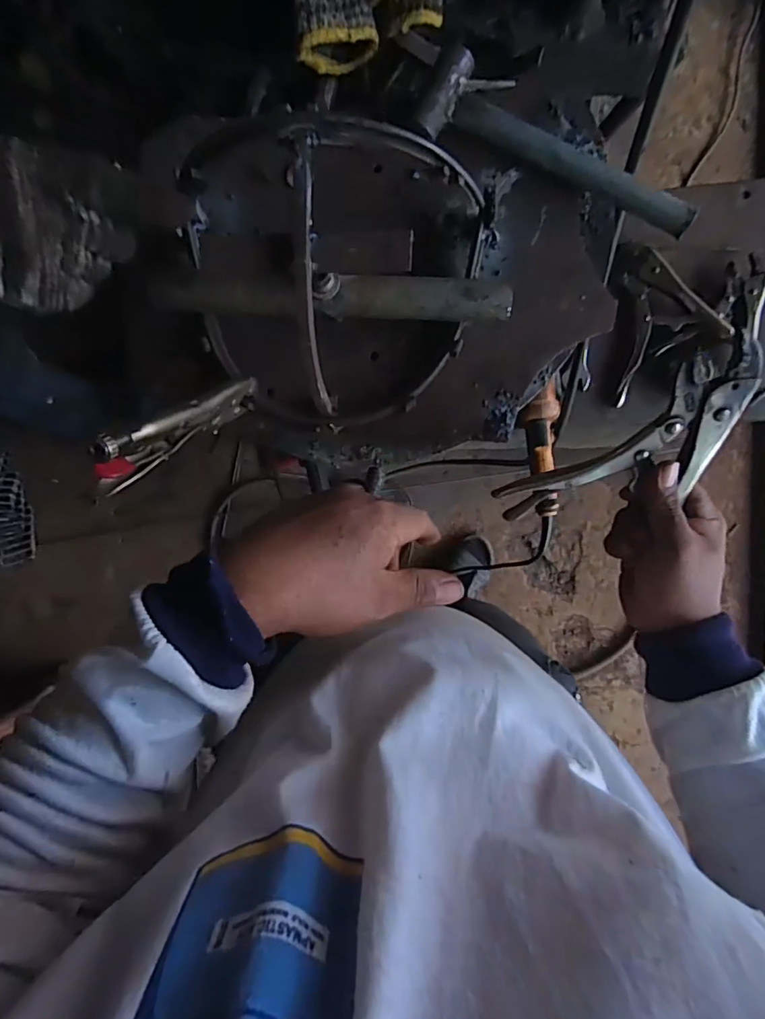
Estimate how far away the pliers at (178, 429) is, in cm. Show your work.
Edge pixels: (94, 473), (256, 382)
Actual size across the view ~ 13.0 cm
Size in pixels = sqrt((256 - 94)**2 + (473 - 382)**2) = 186 px
Focal length ~ 520 px
Distance = focal length * actual size / size in pixels = 520 * 13.0 / 186 = 36.3 cm
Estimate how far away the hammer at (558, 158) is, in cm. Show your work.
Edge pixels: (455, 105), (690, 224)
Actual size across the view ~ 22.1 cm
Size in pixels = sqrt((690 - 455)**2 + (224 - 105)**2) = 263 px
Distance = focal length * actual size / size in pixels = 520 * 22.1 / 263 = 43.7 cm
